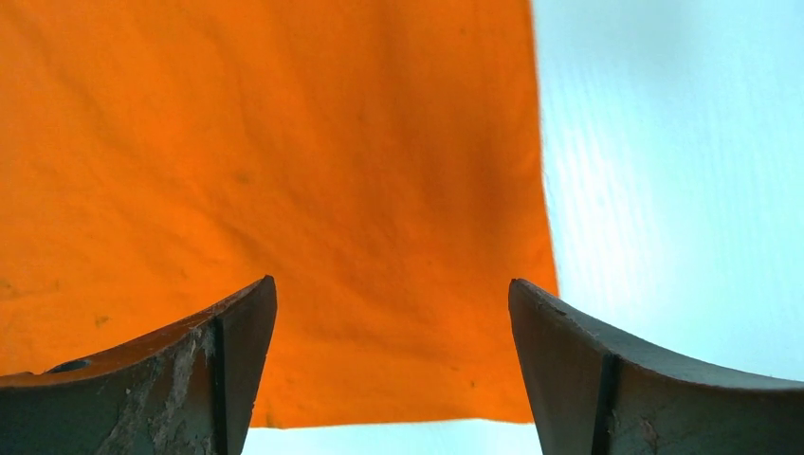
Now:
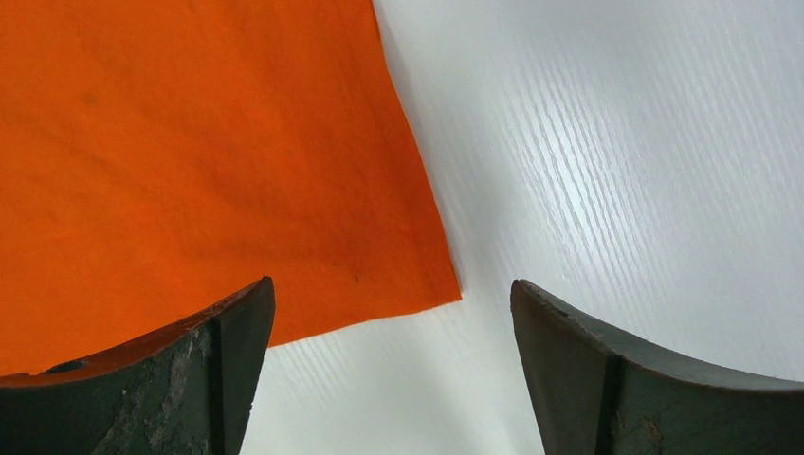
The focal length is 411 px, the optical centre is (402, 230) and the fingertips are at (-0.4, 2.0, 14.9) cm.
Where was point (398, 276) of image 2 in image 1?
[513, 391]
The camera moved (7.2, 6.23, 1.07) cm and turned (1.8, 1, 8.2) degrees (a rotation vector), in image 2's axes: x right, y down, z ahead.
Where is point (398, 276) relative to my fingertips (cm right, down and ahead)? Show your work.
In image 1: (513, 391)
Lens distortion: small
Without the rotation = (513, 391) rotated by (-1.8, -1, -8.2) degrees = (530, 388)
Shift in x = 530 - 398 = 132 px
Pixels from centre = 530 - 402 = 128 px
Depth = (focal length * move right - pixels from centre * move ahead) / shift = (411 * 7.2 - 128 * 1.07) / 132 = (2959.2 - 136.96) / 132 = 2822.24 / 132 = 21.4 cm
Right of the camera = (x - centre x) * depth / focal length = (398 - 402) * 21.4 / 411 = -0.2 cm
Down from the camera = (y - centre y) * depth / focal length = (276 - 230) * 21.4 / 411 = 2.4 cm
Offset = (right, down, depth) - fingertips = (-0.2, 2.4, 21.4) - (-0.4, 2.0, 14.9) = (0.2, 0.4, 6.5) cm
If I closed now, would that point be between the fingertips? no
